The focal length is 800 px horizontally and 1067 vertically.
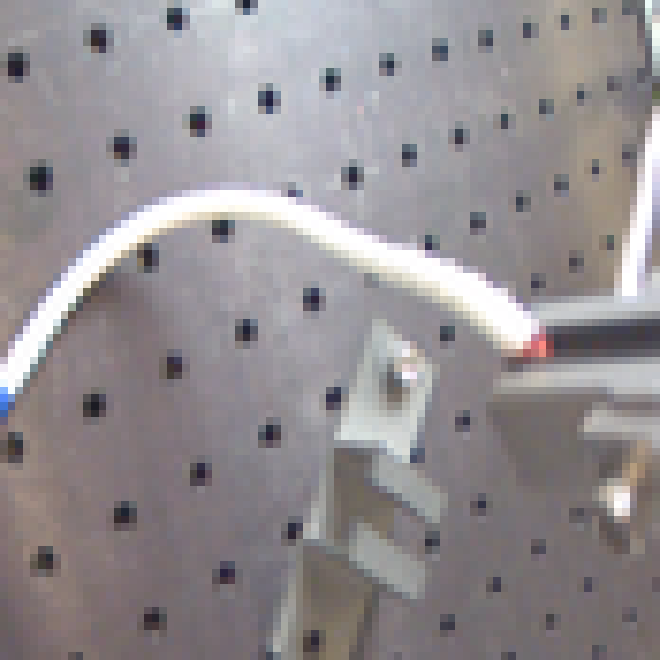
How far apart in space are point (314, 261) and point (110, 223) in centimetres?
6.7

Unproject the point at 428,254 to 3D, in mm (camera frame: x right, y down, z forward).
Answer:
(35, -20, 283)

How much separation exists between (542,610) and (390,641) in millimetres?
76

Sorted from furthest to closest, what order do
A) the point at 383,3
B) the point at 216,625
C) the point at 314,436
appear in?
the point at 383,3, the point at 314,436, the point at 216,625

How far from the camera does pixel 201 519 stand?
229mm

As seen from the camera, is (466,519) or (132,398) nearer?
(132,398)

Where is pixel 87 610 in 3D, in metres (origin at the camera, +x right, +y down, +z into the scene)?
(-0.068, 0.058, 0.209)

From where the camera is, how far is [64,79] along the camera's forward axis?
21.2 cm

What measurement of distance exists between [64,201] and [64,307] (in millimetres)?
24

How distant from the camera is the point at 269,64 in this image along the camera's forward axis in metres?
0.247

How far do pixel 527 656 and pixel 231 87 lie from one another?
0.196m

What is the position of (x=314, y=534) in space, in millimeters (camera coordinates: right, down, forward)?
(-5, 47, 243)

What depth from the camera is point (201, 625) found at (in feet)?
0.746

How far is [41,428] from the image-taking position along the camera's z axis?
8.08 inches

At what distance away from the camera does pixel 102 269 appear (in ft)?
0.685

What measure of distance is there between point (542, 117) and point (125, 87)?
17.2cm

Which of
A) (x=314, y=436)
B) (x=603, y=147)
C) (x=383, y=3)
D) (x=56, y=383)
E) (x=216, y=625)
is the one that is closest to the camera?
(x=56, y=383)

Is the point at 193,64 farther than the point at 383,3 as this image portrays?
No

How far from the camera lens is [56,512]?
20.6cm

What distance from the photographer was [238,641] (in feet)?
0.766

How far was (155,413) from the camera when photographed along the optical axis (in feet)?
0.732

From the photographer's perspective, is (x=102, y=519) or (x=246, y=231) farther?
(x=246, y=231)

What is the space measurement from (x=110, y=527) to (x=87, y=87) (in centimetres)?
9.3
